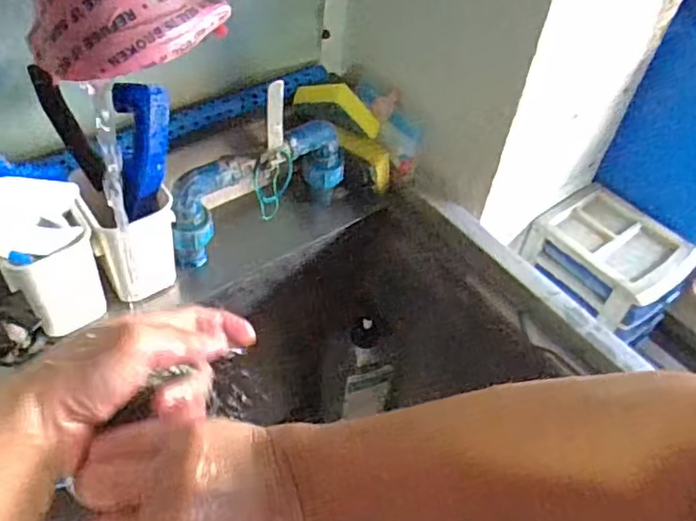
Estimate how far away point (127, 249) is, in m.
0.548
